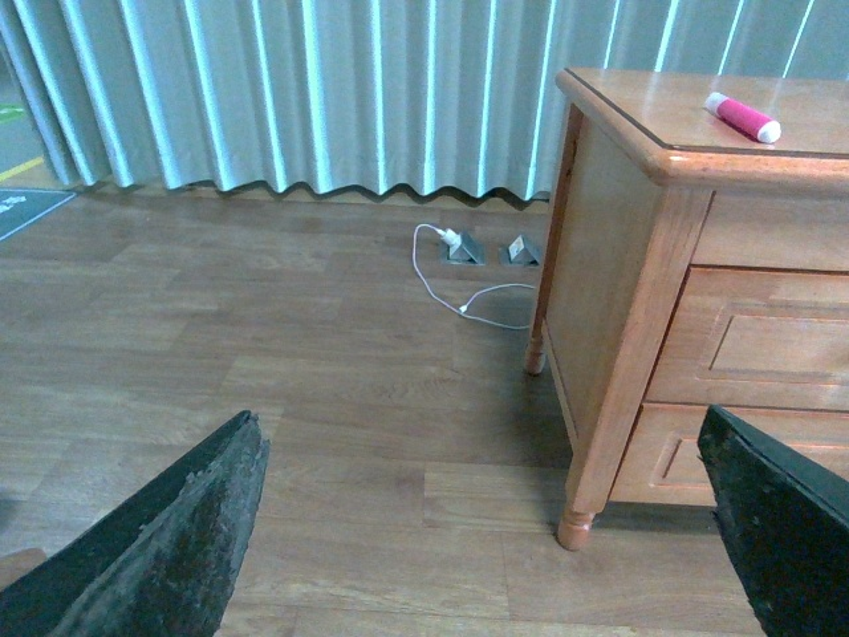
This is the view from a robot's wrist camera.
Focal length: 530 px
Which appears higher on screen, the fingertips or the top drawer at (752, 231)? the top drawer at (752, 231)
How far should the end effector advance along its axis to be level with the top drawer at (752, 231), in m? 0.316
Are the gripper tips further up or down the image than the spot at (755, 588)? up
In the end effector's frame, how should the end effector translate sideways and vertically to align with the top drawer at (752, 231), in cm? right by 25.0 / down by 7.2
